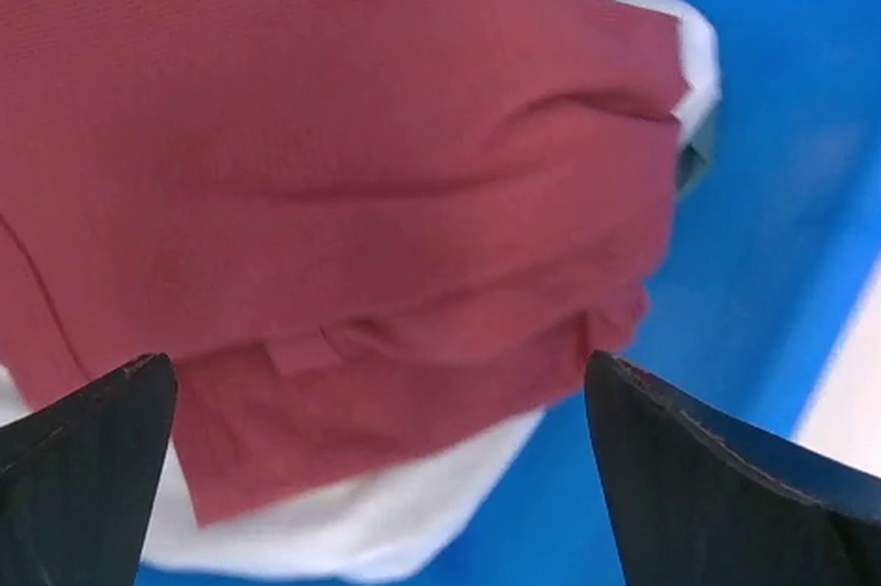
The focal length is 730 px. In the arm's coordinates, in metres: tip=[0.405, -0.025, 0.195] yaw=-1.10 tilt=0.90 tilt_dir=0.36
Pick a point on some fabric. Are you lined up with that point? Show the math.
Fabric: pixel (463, 239)
Spot straight below the gripper: (350, 350)
Offset right in the picture ≈ 0.029 m
Offset up in the picture ≈ 0.031 m
Picture right, in the arm's axes = (cos(yaw), sin(yaw)) = (cos(-1.10), sin(-1.10)) = (0.454, -0.891)
Picture up, in the arm's axes = (-sin(yaw), cos(yaw)) = (0.891, 0.454)
Move = offset right × picture right + offset up × picture up = 0.029 × (0.454, -0.891) + 0.031 × (0.891, 0.454) = (0.041, -0.012) m
Goal = tip + move = (0.405, -0.025) + (0.041, -0.012) = (0.446, -0.037) m
Length of the move = √(0.041² + (-0.012)²) = 0.043 m
Lined up (within 0.02 m)? 0.043 ≥ 0.02, so no
